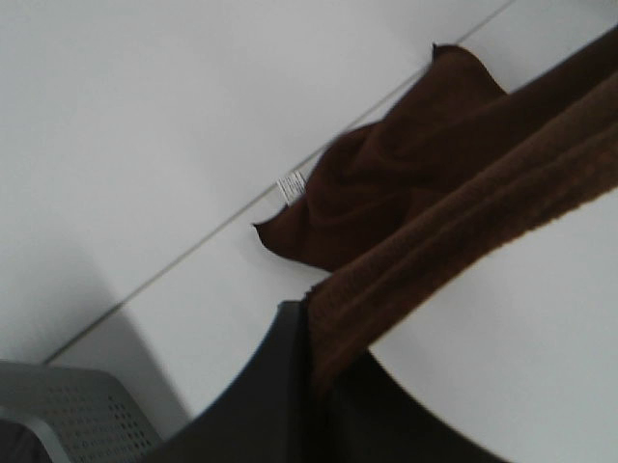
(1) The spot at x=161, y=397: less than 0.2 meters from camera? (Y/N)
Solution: N.
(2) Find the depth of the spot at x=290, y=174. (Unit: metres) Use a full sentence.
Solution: The z-distance from the camera to the spot at x=290, y=174 is 0.510 meters.
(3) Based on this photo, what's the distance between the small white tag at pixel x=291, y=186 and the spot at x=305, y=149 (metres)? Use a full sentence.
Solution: In the real scene, the small white tag at pixel x=291, y=186 and the spot at x=305, y=149 are separated by 0.044 meters, point to point.
